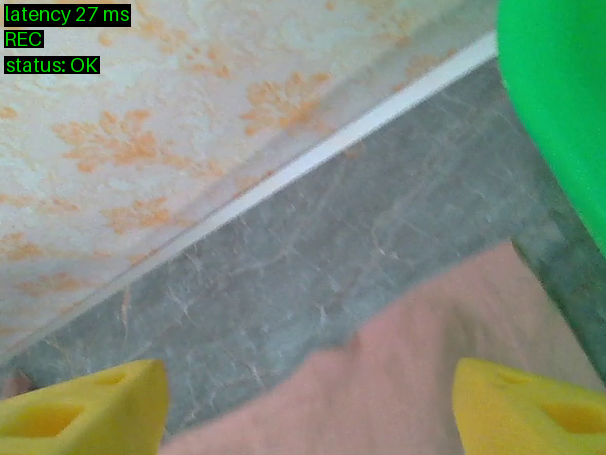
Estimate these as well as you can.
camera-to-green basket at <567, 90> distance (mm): 97
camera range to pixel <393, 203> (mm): 223
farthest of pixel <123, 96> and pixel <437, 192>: pixel <437, 192>
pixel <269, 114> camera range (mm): 226
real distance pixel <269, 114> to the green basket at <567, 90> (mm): 157
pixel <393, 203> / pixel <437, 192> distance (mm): 25
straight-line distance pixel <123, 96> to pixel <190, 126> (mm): 41
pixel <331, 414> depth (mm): 234
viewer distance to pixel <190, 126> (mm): 215
